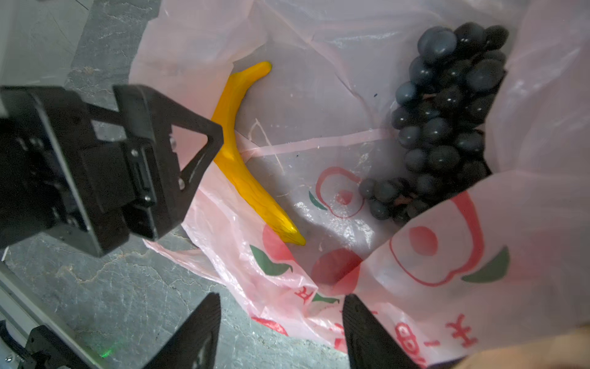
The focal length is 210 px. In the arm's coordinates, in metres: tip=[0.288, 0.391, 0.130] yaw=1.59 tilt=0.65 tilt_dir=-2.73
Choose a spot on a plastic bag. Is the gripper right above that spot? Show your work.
Plastic bag: at (319, 111)
Spot straight below the gripper: (312, 254)
Offset right in the picture: about 0.011 m
Offset up in the picture: about 0.137 m
Picture right, in the arm's axes = (cos(yaw), sin(yaw)) = (cos(1.59), sin(1.59)) = (-0.019, 1.000)
Picture up, in the arm's axes = (-sin(yaw), cos(yaw)) = (-1.000, -0.019)
Move = offset right * picture right + offset up * picture up = 0.011 * (-0.019, 1.000) + 0.137 * (-1.000, -0.019) = (-0.137, 0.008) m
New position = tip + move = (0.288, 0.391) + (-0.137, 0.008) = (0.151, 0.399) m
Distance to move = sqrt((-0.137)^2 + 0.008^2) = 0.137 m
Lined up (within 0.02 m)? 0.137 >= 0.02, so no
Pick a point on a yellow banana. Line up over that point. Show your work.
Yellow banana: at (247, 185)
Spot straight below the gripper: (312, 254)
Offset right in the picture: about -0.058 m
Offset up in the picture: about 0.063 m
Picture right, in the arm's axes = (cos(yaw), sin(yaw)) = (cos(1.59), sin(1.59)) = (-0.019, 1.000)
Picture up, in the arm's axes = (-sin(yaw), cos(yaw)) = (-1.000, -0.019)
Move = offset right * picture right + offset up * picture up = -0.058 * (-0.019, 1.000) + 0.063 * (-1.000, -0.019) = (-0.062, -0.059) m
New position = tip + move = (0.288, 0.391) + (-0.062, -0.059) = (0.226, 0.332) m
Distance to move = sqrt((-0.062)^2 + (-0.059)^2) = 0.086 m
Lined up to begin with (within 0.02 m)? 0.086 >= 0.02, so no
